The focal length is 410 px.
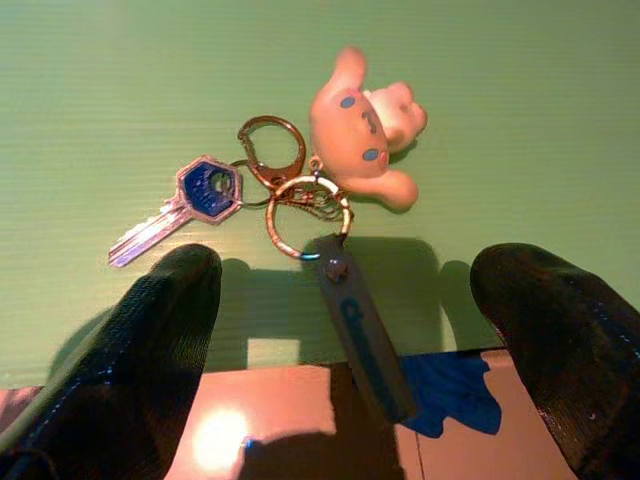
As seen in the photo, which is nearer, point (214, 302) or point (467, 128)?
point (214, 302)

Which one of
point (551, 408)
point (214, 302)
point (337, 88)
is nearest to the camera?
point (551, 408)

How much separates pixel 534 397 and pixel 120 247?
0.118m

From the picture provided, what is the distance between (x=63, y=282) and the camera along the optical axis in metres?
0.119

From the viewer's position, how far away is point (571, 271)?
0.075m

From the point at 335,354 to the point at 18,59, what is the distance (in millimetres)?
145

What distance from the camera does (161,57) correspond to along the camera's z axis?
143mm

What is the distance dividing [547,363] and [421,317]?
0.190ft

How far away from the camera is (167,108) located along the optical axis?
13.9cm

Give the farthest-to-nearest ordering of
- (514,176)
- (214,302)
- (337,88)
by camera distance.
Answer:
(514,176) → (337,88) → (214,302)

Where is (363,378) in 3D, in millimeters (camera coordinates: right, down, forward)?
(11, 37, 104)

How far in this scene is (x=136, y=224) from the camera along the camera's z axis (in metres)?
0.128

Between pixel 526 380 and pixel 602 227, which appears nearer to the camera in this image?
pixel 526 380

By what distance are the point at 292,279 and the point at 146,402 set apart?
0.072 metres

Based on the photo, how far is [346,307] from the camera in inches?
4.38

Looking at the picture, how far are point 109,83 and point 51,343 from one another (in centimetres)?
8.8

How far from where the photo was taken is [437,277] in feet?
0.447

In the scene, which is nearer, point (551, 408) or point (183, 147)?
point (551, 408)

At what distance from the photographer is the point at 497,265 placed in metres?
0.093

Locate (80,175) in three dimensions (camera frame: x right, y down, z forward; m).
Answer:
(-0.078, -0.020, 0.130)

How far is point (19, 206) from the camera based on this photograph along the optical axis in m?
0.124

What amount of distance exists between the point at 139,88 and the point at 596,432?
15.5cm

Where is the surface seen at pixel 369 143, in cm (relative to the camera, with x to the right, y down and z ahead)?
(1.4, -2.8, 11.8)
